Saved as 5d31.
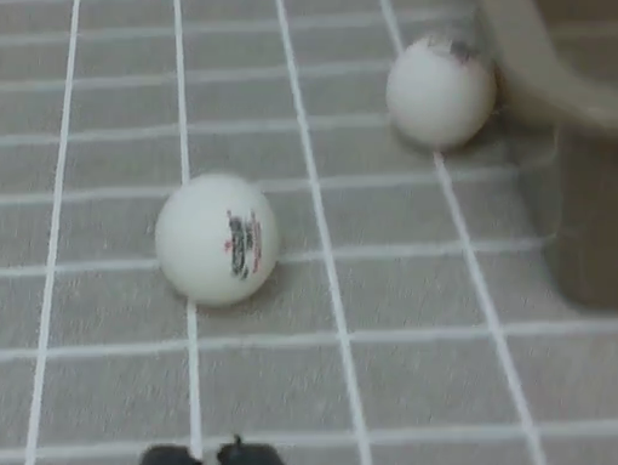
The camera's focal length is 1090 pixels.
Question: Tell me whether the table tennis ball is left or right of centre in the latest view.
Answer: Left

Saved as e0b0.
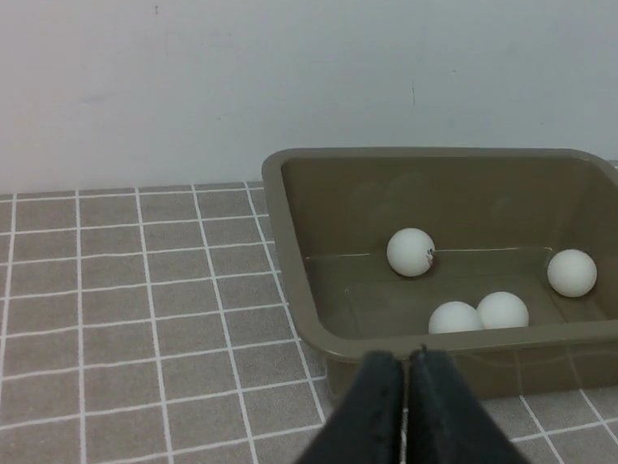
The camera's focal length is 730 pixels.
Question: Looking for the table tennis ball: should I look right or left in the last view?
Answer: Right

